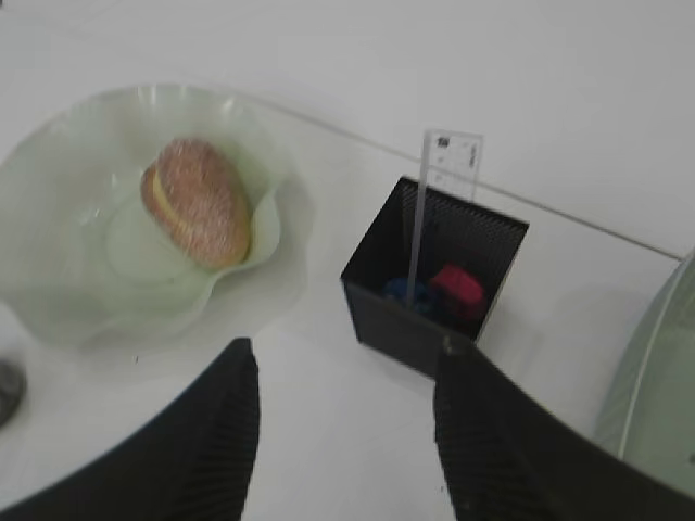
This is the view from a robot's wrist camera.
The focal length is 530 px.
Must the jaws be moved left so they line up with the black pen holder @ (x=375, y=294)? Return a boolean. False
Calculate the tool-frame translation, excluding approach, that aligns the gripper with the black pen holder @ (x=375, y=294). It's 1.7 centimeters right and 5.9 centimeters down.
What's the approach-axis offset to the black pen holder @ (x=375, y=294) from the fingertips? Looks like 12.6 centimeters.
